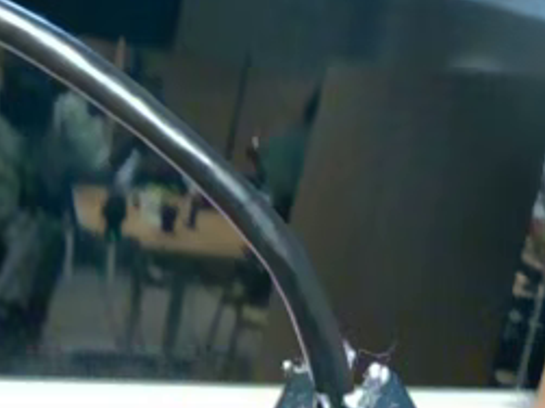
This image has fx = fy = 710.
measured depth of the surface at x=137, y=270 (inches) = 27.7
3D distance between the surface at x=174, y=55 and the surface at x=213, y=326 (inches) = 10.9
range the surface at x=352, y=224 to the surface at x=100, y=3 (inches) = 13.3
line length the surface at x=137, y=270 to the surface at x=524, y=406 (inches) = 18.3
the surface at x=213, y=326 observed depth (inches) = 29.0
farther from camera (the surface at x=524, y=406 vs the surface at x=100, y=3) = surface at x=524, y=406
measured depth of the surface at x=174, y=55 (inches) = 27.5
